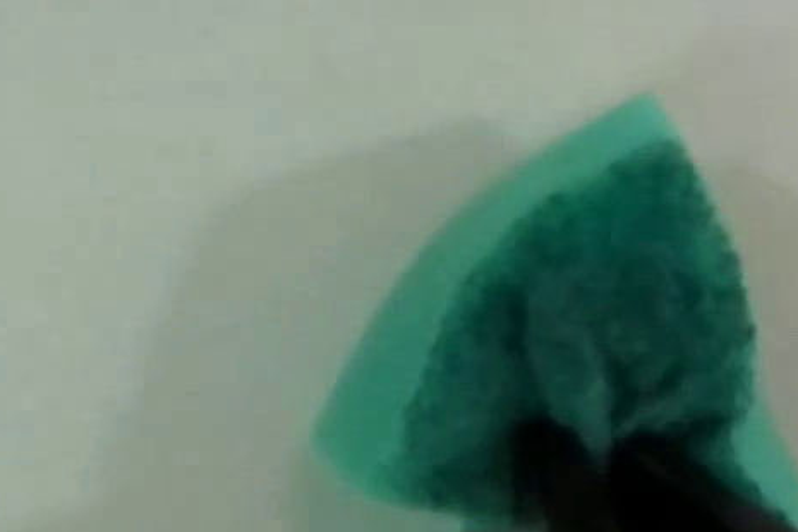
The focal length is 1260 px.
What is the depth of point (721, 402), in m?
0.17
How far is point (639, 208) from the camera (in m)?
0.16
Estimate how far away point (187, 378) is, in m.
0.17
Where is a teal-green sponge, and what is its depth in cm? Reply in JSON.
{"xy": [603, 299], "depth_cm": 16.5}
